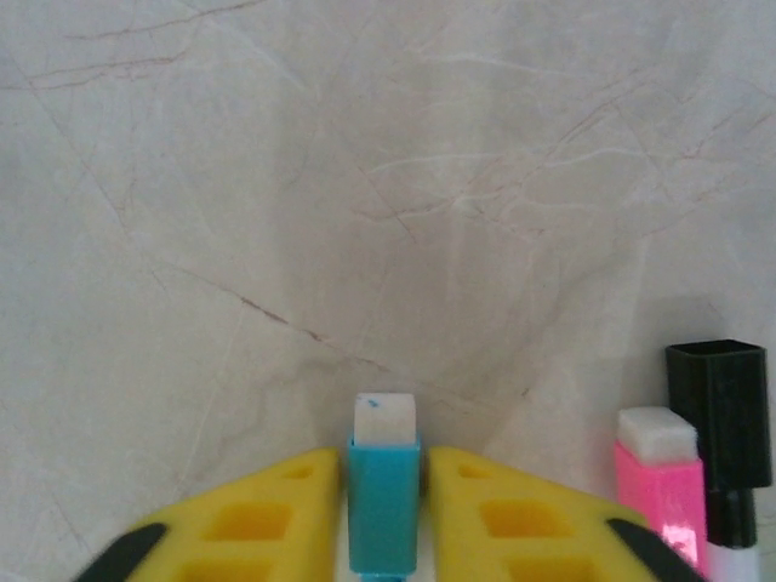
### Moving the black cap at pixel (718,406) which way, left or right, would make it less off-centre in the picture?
left

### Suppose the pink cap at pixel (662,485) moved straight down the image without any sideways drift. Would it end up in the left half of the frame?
no

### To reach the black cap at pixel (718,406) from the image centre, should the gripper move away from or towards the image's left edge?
away from

